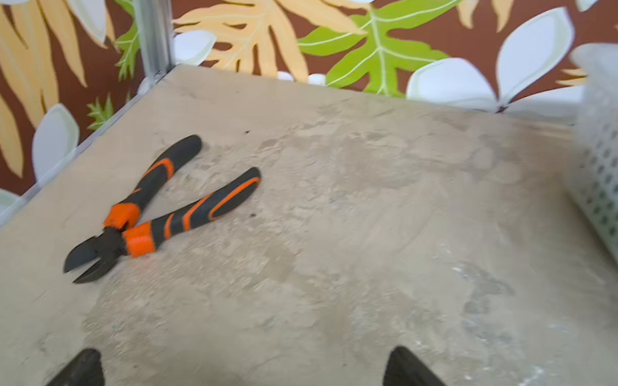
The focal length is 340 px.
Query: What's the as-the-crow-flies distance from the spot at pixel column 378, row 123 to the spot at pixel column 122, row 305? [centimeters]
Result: 31.0 centimeters
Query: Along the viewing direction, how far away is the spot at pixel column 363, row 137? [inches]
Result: 14.9 inches
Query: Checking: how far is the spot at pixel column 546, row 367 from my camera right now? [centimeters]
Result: 22.9 centimeters
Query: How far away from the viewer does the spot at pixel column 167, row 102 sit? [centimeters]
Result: 38.4 centimeters
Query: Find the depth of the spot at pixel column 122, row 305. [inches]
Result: 8.1 inches
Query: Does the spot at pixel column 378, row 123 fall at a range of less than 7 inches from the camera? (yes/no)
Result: no
